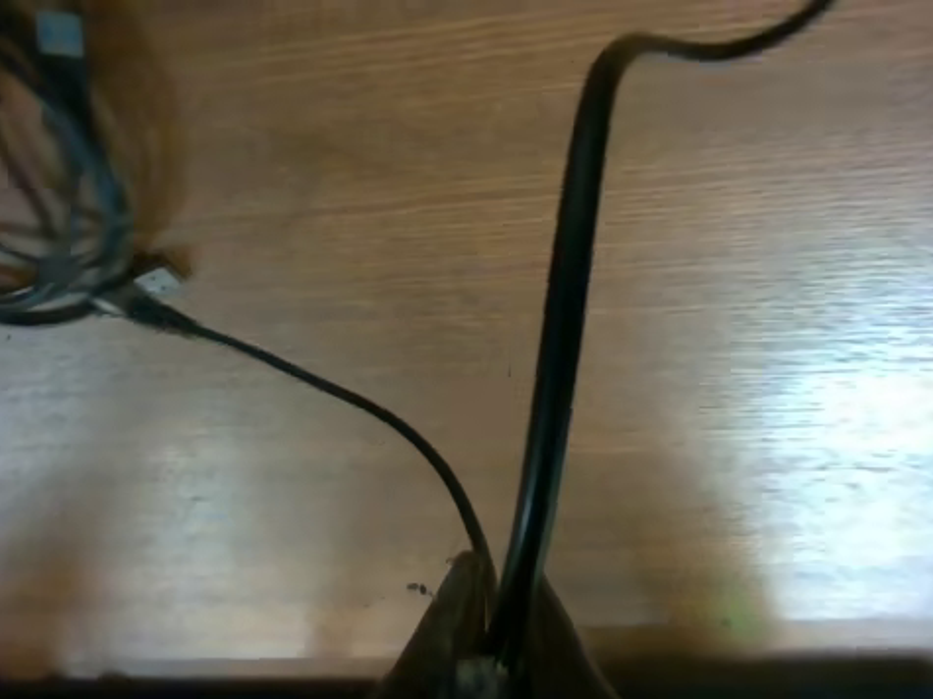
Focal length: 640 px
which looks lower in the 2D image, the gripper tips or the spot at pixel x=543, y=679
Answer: The spot at pixel x=543, y=679.
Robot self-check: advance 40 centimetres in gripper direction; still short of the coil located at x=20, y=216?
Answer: No.
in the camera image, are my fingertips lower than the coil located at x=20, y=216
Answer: Yes.
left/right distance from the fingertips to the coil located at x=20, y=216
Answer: 19 centimetres left.
